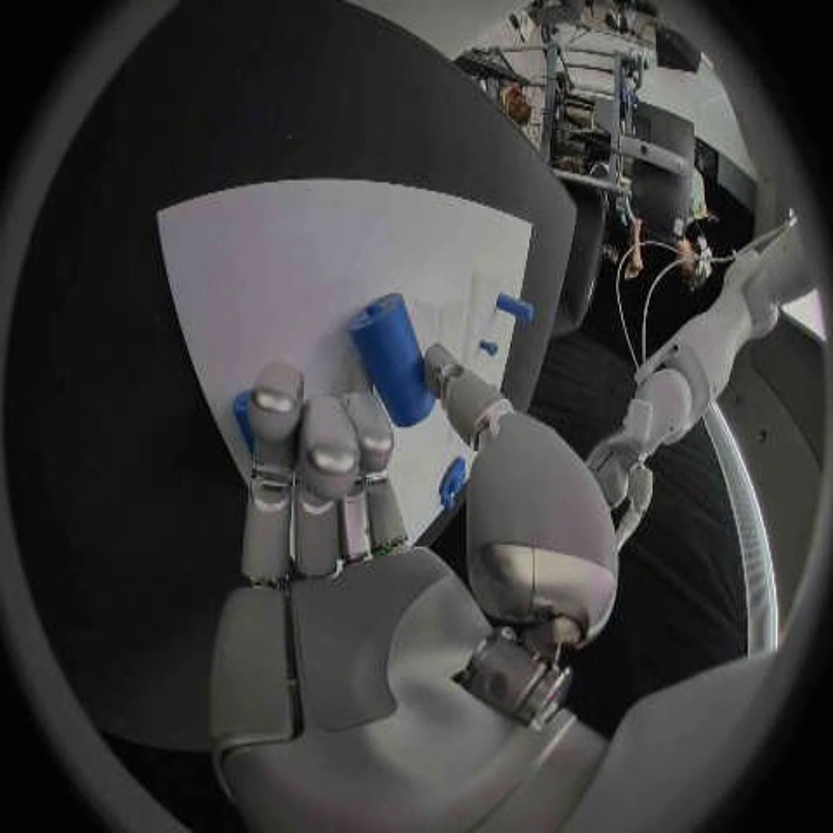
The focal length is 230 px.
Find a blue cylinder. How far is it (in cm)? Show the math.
Pixel: (382, 334)
Endpoints: (366, 371), (421, 353)
Size in the image = √((421 − 366)² + (371 − 353)²) = 58 px
Physical size ≈ 3.4 cm
Distance from the camera = focal length × physical size ÷ size in the image = 230 × 3.4 ÷ 58 = 13.5 cm
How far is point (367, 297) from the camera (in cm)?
13.5
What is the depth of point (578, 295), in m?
1.035
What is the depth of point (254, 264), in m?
0.082
